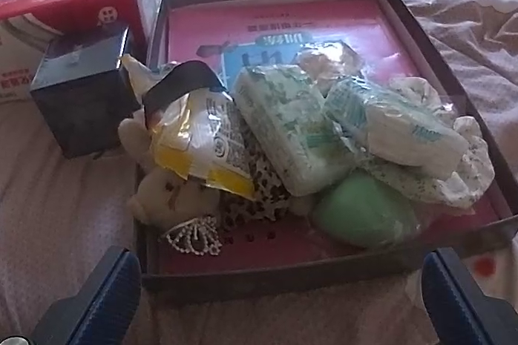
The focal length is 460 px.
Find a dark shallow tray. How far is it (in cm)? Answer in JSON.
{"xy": [332, 277], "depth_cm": 24.2}
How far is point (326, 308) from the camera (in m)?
0.246
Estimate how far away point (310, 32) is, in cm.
41.8
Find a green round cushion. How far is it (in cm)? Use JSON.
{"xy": [369, 214], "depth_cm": 23.1}
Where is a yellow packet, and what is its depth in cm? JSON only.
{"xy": [205, 144], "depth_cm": 22.5}
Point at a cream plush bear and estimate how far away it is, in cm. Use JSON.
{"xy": [165, 196], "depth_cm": 23.7}
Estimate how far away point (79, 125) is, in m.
0.321
